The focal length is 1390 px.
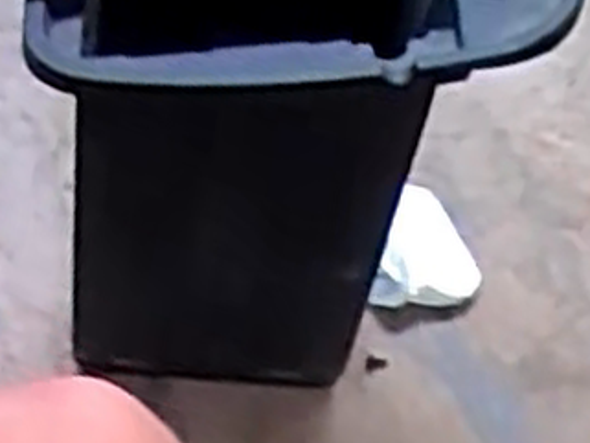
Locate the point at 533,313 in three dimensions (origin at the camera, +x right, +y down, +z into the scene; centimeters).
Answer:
(16.7, 6.4, 97.1)

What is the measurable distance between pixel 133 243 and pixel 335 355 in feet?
0.46

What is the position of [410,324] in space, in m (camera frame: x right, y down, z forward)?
(0.079, 0.070, 0.950)

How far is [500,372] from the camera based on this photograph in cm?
94.6

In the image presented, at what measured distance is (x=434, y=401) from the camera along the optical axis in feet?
3.05

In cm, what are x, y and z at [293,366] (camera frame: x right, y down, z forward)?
(-0.1, 9.0, 85.9)

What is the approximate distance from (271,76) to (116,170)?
131mm

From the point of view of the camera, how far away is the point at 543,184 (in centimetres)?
102.9

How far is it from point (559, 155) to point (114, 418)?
2.365ft

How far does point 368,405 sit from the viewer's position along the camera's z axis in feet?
3.00

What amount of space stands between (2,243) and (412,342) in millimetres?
294

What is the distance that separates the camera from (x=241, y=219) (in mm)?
757

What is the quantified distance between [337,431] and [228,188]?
234 millimetres

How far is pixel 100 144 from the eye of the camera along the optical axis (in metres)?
0.73

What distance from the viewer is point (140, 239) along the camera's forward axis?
2.607 ft

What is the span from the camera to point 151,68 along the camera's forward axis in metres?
0.67

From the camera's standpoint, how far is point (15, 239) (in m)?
0.97
